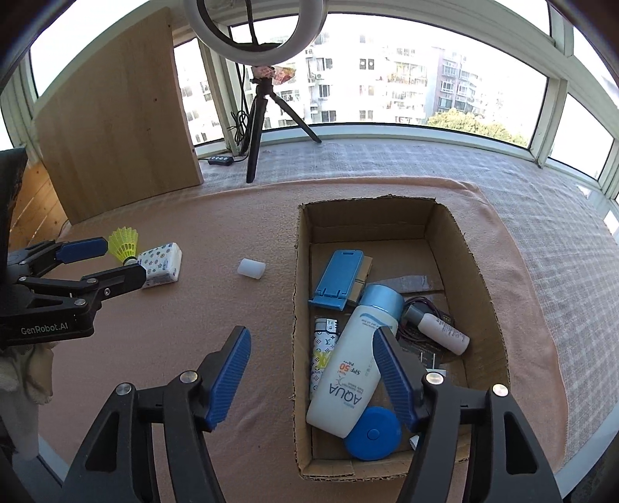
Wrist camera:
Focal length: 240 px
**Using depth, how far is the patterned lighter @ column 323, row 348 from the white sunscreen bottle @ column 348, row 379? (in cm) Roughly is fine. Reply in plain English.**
About 5 centimeters.

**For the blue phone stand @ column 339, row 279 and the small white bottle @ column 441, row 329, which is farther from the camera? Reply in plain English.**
It would be the blue phone stand.

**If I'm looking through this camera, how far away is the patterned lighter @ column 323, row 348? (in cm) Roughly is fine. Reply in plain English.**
Roughly 21 centimeters.

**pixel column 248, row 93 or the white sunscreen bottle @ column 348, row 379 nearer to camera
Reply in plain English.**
The closer one is the white sunscreen bottle @ column 348, row 379.

